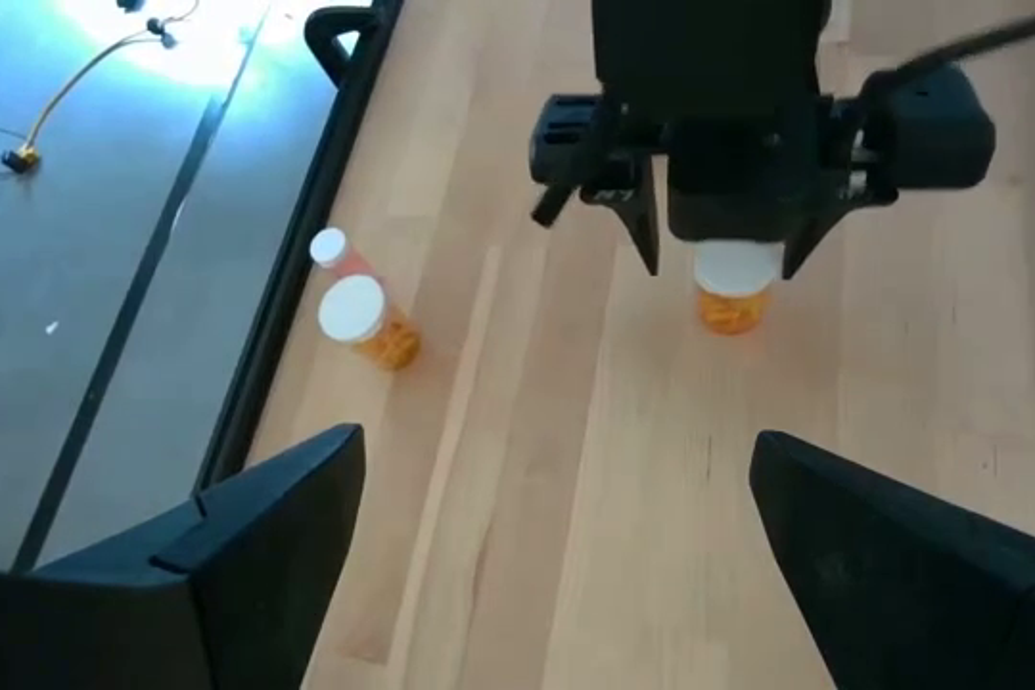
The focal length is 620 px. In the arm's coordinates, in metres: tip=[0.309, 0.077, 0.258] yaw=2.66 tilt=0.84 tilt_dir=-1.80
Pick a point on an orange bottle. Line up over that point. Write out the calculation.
Orange bottle: at (731, 288)
Spot straight below the gripper: (654, 591)
Offset right in the image: about 0.059 m
Offset up in the image: about 0.144 m
Image right, in the arm's axes = (cos(yaw), sin(yaw)) = (cos(2.66), sin(2.66)) = (-0.886, 0.463)
Image up, in the arm's axes = (-sin(yaw), cos(yaw)) = (-0.463, -0.886)
Move = offset right * image right + offset up * image up = 0.059 * (-0.886, 0.463) + 0.144 * (-0.463, -0.886) = (-0.119, -0.100) m
Target = tip + move = (0.309, 0.077) + (-0.119, -0.100) = (0.190, -0.023) m
Distance to move = sqrt((-0.119)^2 + (-0.100)^2) = 0.155 m
Lined up before the move (within 0.02 m)? 0.155 >= 0.02, so no
